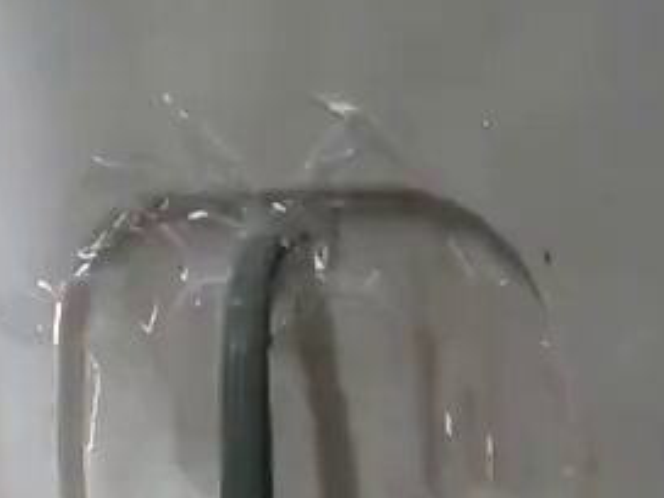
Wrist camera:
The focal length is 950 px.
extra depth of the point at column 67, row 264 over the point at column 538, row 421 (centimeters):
2.5
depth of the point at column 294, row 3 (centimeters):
16.5
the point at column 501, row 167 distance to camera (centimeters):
15.9
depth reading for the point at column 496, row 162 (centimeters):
15.9
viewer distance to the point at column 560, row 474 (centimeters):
16.3
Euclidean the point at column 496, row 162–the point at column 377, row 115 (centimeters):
2.2
